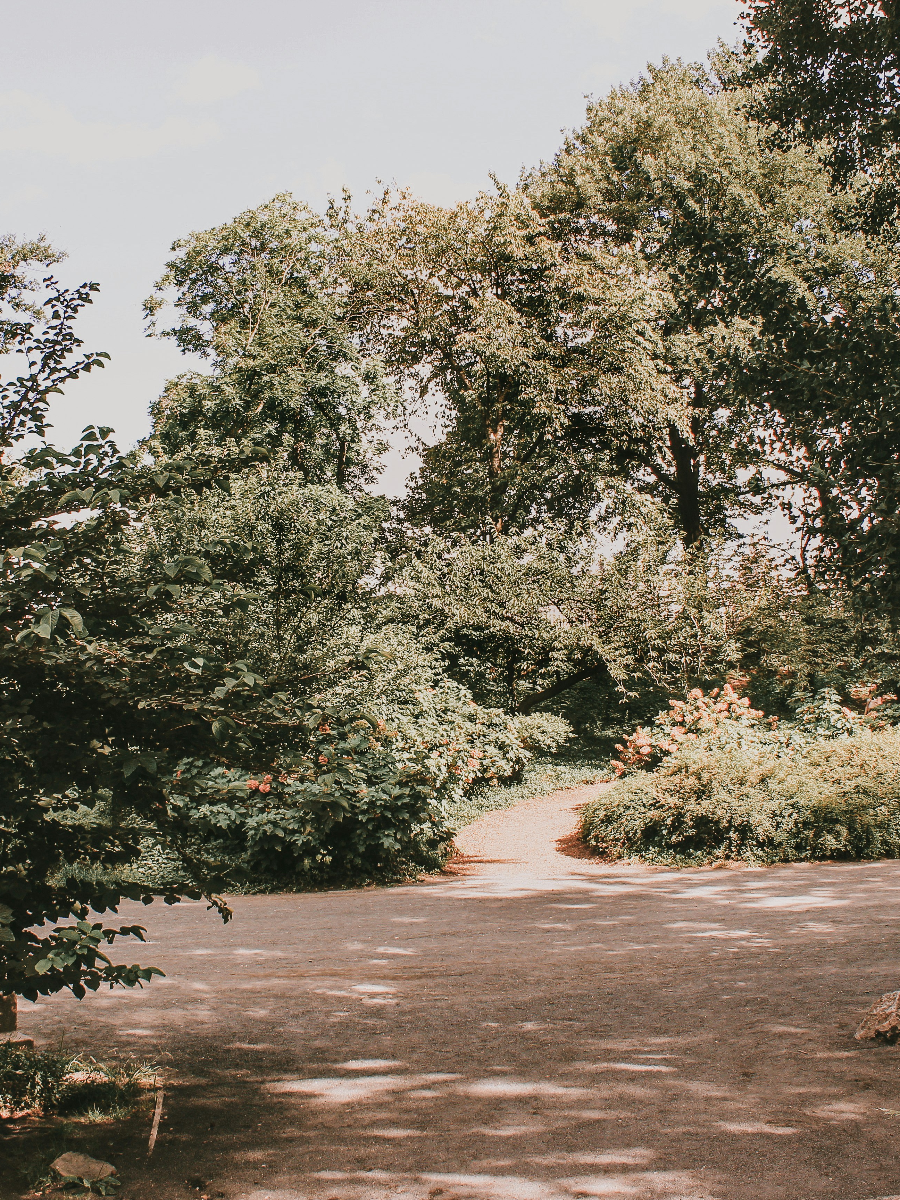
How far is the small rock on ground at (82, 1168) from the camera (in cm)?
394.3
